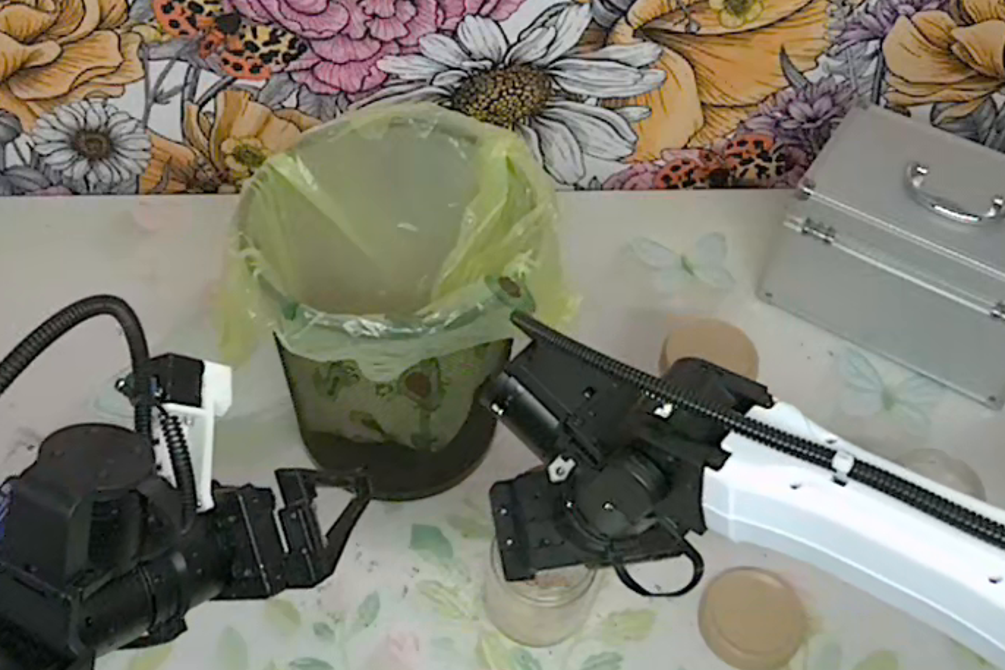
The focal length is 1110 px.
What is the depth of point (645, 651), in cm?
91.8
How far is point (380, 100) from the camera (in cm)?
117.0
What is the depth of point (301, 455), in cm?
102.6
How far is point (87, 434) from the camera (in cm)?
56.8
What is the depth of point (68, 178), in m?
1.264
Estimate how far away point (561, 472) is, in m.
0.757
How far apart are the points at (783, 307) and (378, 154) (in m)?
0.483
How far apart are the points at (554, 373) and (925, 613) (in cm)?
22.9
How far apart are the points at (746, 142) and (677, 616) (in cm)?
54.9
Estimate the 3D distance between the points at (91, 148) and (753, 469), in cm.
89.6
